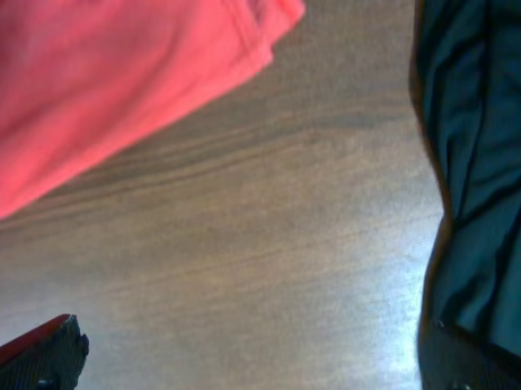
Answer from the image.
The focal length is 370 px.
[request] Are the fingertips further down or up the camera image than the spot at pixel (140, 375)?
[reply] up
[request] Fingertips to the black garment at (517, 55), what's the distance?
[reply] 25.3 cm
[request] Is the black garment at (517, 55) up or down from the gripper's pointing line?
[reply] up
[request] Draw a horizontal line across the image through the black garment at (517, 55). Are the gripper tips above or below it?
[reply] below
